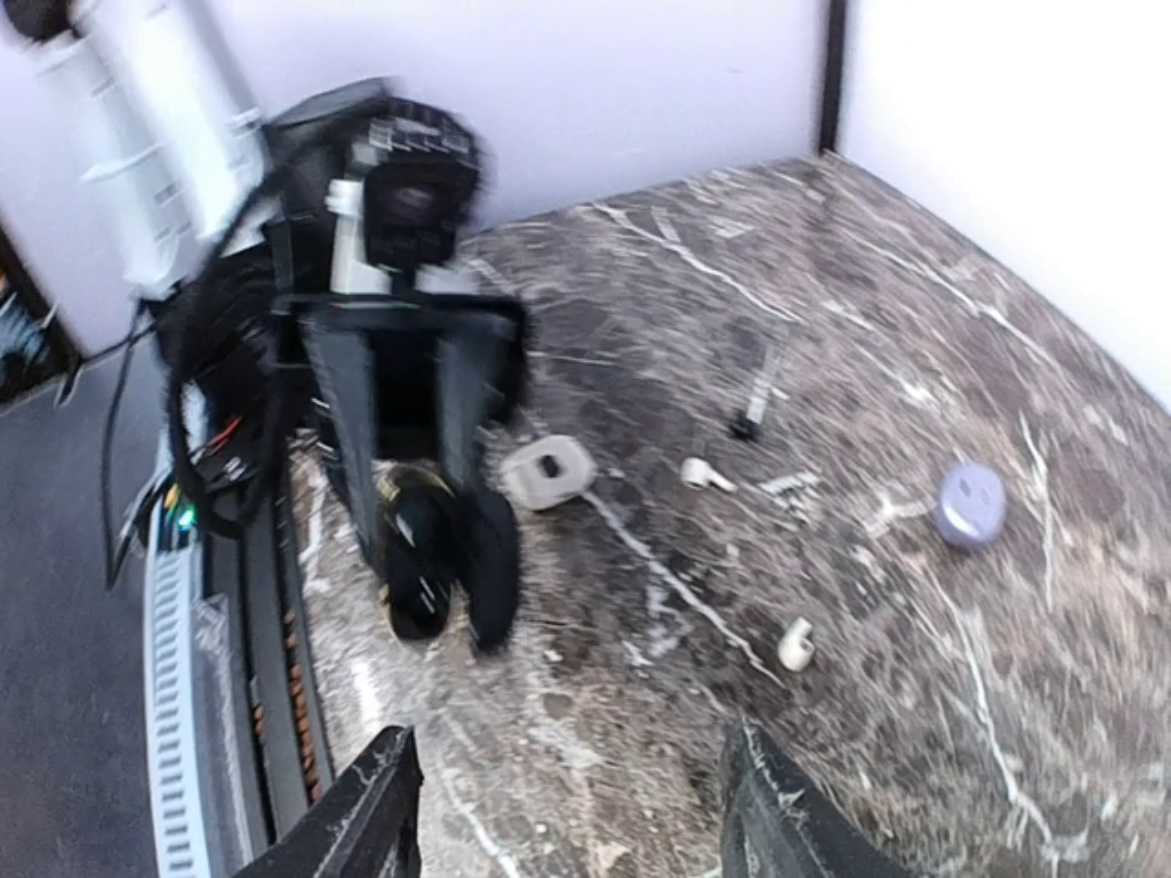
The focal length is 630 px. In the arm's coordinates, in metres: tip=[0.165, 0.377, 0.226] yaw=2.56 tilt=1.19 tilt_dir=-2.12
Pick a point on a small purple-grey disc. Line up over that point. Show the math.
Small purple-grey disc: at (974, 502)
Spot straight below the gripper: (612, 857)
Gap right in the image: about 0.233 m
Gap up in the image: about 0.171 m
Image right, in the arm's axes = (cos(yaw), sin(yaw)) = (cos(2.56), sin(2.56)) = (-0.836, 0.549)
Image up, in the arm's axes = (-sin(yaw), cos(yaw)) = (-0.549, -0.836)
Move = gap right * image right + gap up * image up = 0.233 * (-0.836, 0.549) + 0.171 * (-0.549, -0.836) = (-0.289, -0.015) m
New position = tip + move = (0.165, 0.377) + (-0.289, -0.015) = (-0.124, 0.362) m
Distance to move = sqrt((-0.289)^2 + (-0.015)^2) = 0.289 m
Already lined up (within 0.02 m)? 0.289 >= 0.02, so no
